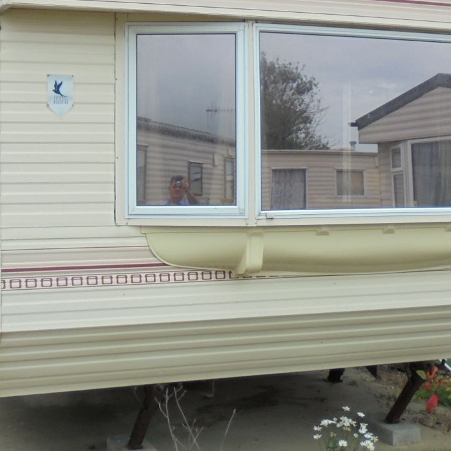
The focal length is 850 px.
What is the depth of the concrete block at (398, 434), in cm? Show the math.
Edges: (369, 429), (420, 431)
Physical size ≈ 32.4 cm
Size in pixels = sqrt((420 - 369)^2 + (431 - 429)^2) = 51 px
Depth = focal length * physical size / size in pixels = 850 * 32.4 / 51 = 540.0 cm
